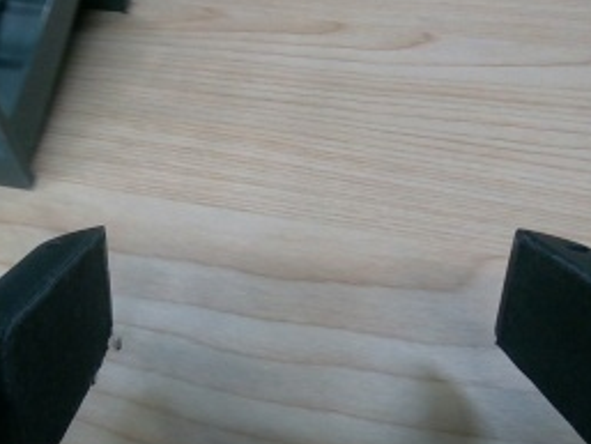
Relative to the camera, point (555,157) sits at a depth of 6.2 inches.
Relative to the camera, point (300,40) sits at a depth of 7.4 inches.
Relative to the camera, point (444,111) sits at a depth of 6.6 inches.
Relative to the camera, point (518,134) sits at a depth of 6.4 inches.
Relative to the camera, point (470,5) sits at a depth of 8.1 inches.
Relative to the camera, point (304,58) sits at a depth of 7.1 inches.
